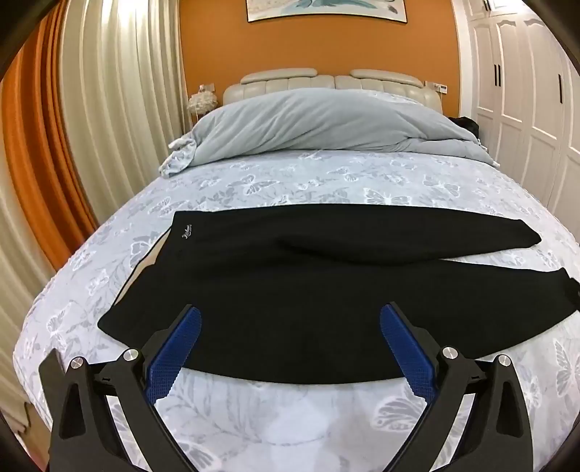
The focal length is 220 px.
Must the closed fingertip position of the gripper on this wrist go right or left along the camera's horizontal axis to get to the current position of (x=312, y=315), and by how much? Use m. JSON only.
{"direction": "right", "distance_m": 0.026}

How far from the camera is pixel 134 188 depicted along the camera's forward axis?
4.323ft

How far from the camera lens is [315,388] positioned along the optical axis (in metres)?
0.201

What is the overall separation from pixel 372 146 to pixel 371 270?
0.736 metres

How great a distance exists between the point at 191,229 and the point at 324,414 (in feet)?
1.366

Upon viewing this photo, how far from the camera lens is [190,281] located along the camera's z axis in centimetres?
31.6

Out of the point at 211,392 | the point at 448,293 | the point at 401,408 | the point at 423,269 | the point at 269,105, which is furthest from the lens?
the point at 269,105

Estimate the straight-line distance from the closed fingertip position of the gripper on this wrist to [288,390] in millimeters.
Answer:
138

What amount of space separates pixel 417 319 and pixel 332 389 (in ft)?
0.450

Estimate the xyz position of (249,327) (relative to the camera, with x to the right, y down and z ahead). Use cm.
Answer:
(-5.0, 10.1, 25.8)

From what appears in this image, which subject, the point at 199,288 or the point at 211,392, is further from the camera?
the point at 199,288

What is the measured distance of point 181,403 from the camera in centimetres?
18.2

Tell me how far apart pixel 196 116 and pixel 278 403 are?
7.474 ft

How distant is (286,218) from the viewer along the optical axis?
16.47 inches

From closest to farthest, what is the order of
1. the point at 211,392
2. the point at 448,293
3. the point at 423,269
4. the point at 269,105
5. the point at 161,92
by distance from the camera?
the point at 211,392, the point at 448,293, the point at 423,269, the point at 269,105, the point at 161,92

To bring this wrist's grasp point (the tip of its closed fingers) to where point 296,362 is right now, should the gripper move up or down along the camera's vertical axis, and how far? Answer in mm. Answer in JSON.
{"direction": "down", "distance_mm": 93}

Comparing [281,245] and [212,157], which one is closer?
[281,245]

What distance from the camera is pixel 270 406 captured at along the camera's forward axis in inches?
7.34

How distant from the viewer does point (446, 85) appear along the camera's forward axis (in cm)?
135.5

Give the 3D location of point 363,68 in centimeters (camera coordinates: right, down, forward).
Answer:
(61.3, -149.2, 141.6)

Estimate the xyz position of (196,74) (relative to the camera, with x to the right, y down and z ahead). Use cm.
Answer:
(-94.2, -168.5, 161.5)

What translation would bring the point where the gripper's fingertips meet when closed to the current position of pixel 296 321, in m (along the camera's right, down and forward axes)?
(0.007, 0.058, 0.130)

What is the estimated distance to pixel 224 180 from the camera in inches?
27.28

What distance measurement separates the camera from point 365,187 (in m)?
0.573

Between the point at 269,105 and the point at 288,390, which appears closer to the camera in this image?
the point at 288,390

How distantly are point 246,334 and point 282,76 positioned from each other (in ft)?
6.199
